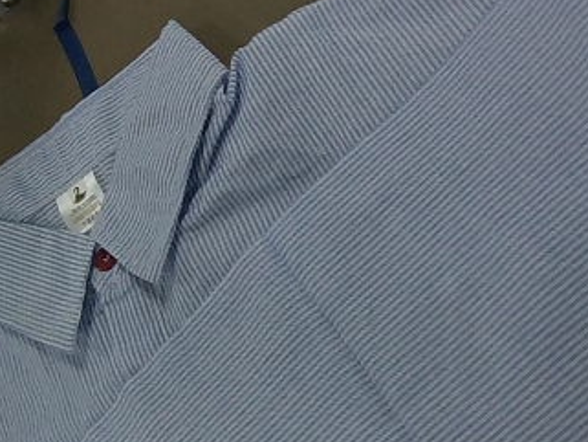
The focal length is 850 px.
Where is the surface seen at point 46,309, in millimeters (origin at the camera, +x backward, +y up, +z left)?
(-388, -41, 115)

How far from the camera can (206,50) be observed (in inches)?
14.85

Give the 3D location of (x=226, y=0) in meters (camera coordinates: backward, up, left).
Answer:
(-0.391, 0.101, 0.031)

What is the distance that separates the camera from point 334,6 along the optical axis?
0.363 m

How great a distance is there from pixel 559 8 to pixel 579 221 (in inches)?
3.16

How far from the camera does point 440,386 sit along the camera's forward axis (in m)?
0.310

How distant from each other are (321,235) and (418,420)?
8.1cm

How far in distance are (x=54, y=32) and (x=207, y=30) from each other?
94mm

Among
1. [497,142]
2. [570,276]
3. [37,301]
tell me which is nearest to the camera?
[570,276]

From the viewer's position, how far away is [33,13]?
1.436 feet

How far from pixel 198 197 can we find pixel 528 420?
0.160 m

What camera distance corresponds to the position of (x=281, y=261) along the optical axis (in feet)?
1.132

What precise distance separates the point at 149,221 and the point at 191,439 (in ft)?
0.318

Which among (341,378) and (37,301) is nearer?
(341,378)

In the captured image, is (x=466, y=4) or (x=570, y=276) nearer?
(x=570, y=276)

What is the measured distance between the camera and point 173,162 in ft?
1.204

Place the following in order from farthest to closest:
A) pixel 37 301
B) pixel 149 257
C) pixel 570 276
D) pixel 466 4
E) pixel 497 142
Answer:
pixel 37 301 → pixel 149 257 → pixel 466 4 → pixel 497 142 → pixel 570 276

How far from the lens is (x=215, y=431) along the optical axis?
0.344 metres

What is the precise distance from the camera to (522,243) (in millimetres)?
307

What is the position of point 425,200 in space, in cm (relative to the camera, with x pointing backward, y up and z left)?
(-32.8, 0.8, -5.0)

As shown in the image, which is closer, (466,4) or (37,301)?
(466,4)

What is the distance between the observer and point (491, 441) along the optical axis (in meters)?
0.298

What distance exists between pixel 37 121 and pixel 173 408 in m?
0.171
